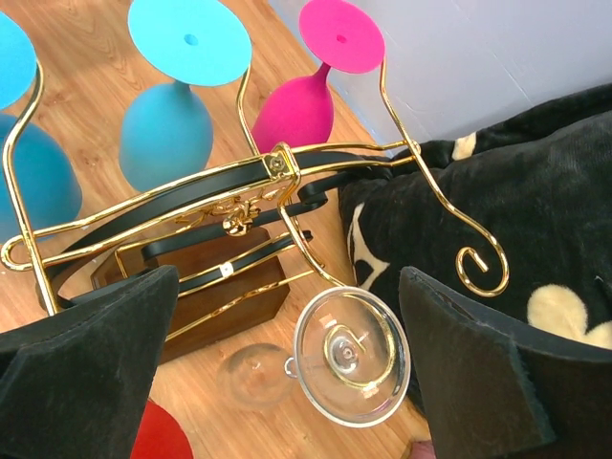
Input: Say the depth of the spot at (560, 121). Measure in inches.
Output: 15.5 in
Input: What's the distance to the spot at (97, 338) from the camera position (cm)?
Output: 9.1 cm
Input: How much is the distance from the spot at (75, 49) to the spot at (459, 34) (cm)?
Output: 52.1 cm
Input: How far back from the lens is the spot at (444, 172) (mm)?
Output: 447 mm
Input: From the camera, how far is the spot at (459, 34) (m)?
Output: 0.514 m
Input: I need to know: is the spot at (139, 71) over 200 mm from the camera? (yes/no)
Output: yes
